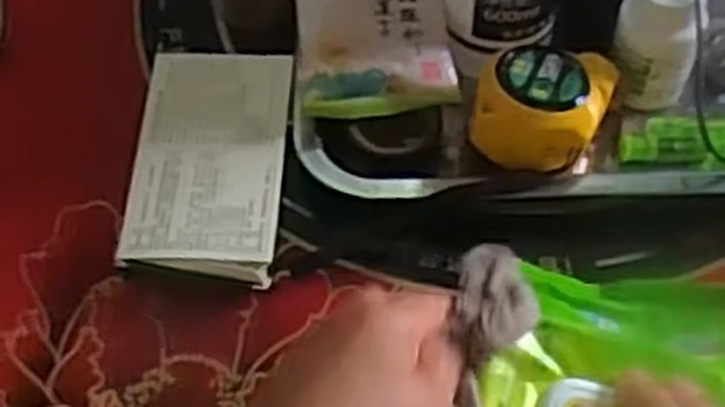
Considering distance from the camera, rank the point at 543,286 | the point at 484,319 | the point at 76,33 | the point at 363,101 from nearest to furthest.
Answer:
1. the point at 484,319
2. the point at 543,286
3. the point at 363,101
4. the point at 76,33

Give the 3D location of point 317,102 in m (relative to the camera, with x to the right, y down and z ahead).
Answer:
(-0.021, -0.047, 0.489)

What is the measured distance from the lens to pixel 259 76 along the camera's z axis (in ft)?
1.687

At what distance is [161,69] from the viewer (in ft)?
1.702

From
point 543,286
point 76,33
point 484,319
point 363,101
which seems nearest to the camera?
point 484,319

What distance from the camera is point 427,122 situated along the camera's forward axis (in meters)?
0.511

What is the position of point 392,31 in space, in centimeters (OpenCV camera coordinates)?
(1.4, -8.2, 49.7)

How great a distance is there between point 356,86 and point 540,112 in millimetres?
88

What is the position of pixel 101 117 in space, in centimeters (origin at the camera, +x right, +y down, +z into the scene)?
(-16.4, -5.3, 65.1)

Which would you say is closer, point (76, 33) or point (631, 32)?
point (631, 32)

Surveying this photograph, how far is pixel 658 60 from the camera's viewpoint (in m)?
0.488

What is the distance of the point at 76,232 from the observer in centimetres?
50.0

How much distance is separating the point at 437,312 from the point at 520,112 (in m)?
0.116

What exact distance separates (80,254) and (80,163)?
0.172 meters

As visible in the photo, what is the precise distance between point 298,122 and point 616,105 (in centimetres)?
16.0

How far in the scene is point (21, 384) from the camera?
0.458 metres

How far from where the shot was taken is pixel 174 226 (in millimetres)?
473

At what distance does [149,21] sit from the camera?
0.580 meters

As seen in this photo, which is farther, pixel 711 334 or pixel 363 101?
pixel 363 101

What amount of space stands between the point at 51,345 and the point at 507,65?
0.244 meters

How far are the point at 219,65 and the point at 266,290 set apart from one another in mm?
121

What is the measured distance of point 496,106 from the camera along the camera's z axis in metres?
0.471

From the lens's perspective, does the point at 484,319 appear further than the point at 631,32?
No
